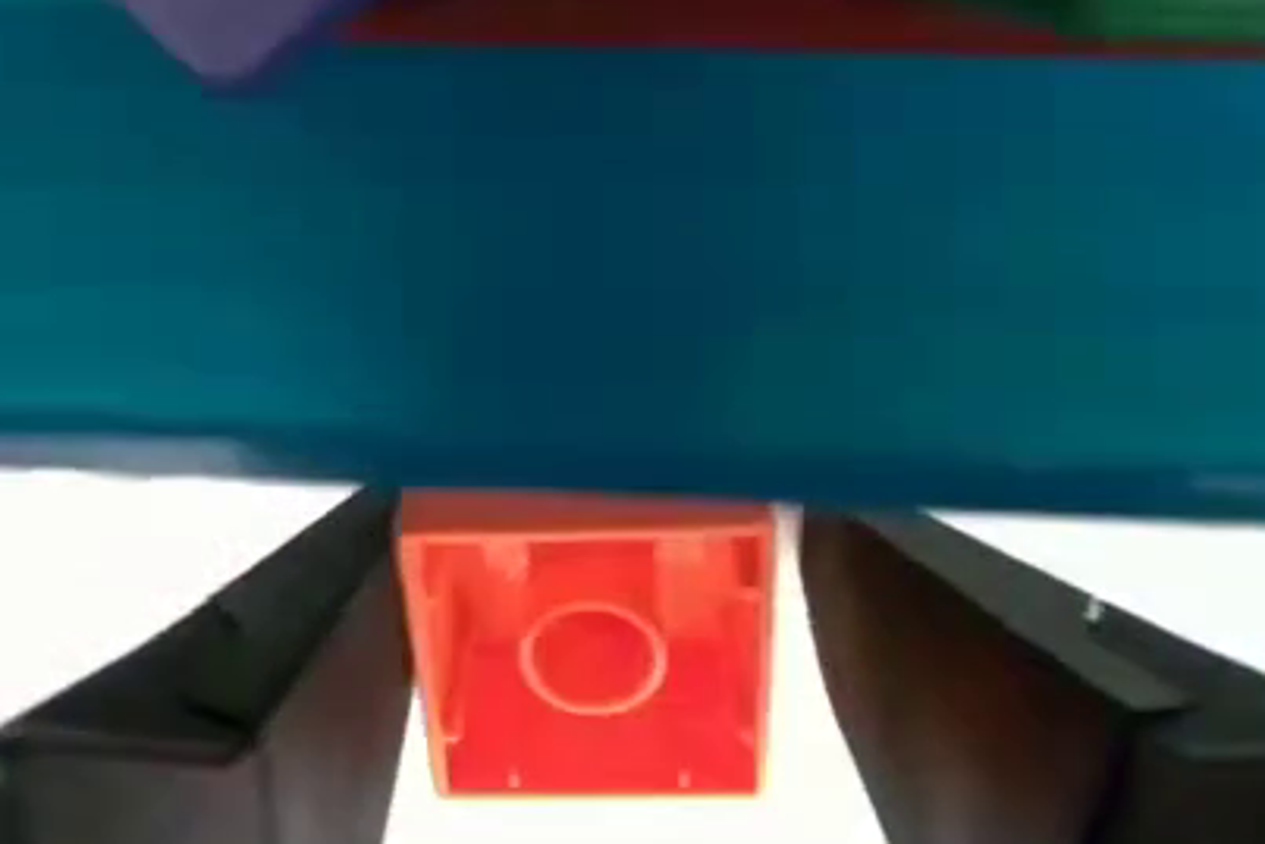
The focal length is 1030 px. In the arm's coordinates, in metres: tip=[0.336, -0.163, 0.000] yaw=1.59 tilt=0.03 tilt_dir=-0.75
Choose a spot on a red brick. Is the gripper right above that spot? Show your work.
Red brick: at (591, 654)
Where the gripper would land: (597, 524)
Gap right in the image ≈ -0.001 m
Gap up in the image ≈ -0.002 m
Image right, in the arm's axes = (cos(yaw), sin(yaw)) = (cos(1.59), sin(1.59)) = (-0.019, 1.000)
Image up, in the arm's axes = (-sin(yaw), cos(yaw)) = (-1.000, -0.019)
Move = gap right · image right + gap up · image up = -0.001 · (-0.019, 1.000) + (-0.002) · (-1.000, -0.019) = (0.002, -0.001) m
Goal = tip + move = (0.336, -0.163) + (0.002, -0.001) = (0.338, -0.164) m
Distance to move = √(0.002² + (-0.001)²) = 0.002 m
Lined up (within 0.02 m)? 0.002 < 0.02, so yes
